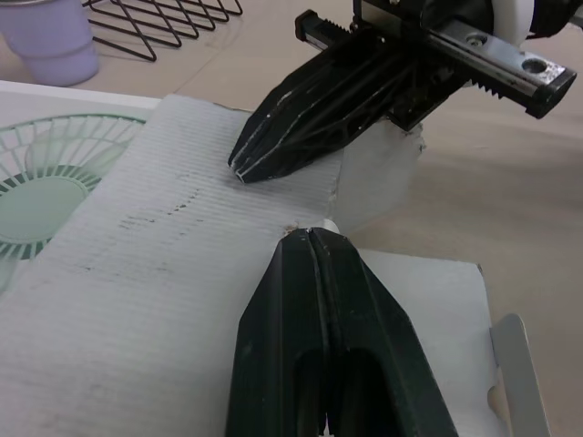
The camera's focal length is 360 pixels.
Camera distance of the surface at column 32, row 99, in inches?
~6.0 inches.
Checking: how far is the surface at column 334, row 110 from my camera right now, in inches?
~4.7 inches.
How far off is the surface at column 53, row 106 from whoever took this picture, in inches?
~5.9 inches.
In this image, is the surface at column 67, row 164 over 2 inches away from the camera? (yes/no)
Yes.
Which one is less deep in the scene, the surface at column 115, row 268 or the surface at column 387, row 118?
The surface at column 115, row 268.
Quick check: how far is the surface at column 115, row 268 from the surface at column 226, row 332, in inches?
~1.5 inches.
